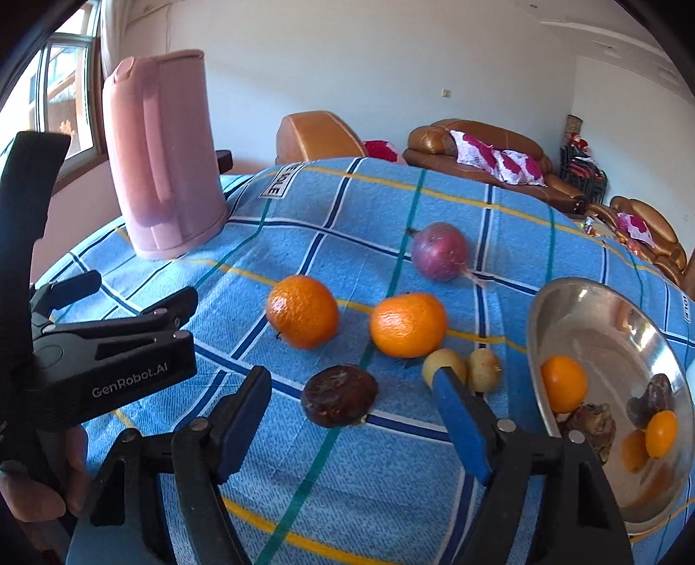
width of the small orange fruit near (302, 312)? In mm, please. 39 millimetres
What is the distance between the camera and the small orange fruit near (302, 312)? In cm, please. 14.9 centimetres
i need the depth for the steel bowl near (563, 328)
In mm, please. 181 millimetres
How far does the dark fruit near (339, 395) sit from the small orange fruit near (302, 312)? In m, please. 0.052 metres
